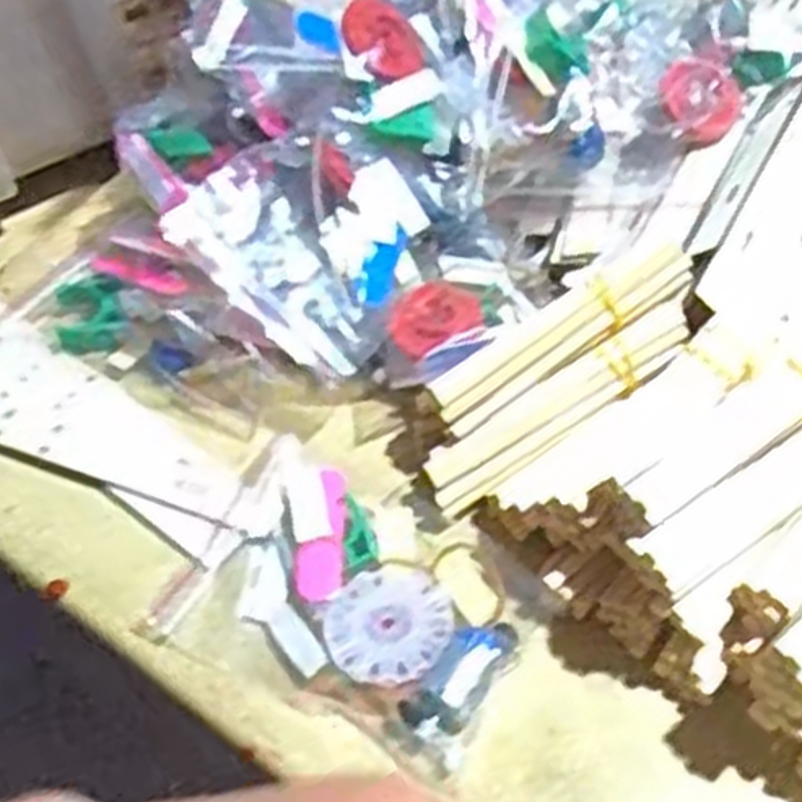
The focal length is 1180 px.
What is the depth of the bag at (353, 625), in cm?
38.1
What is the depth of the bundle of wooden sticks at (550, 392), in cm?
39.9
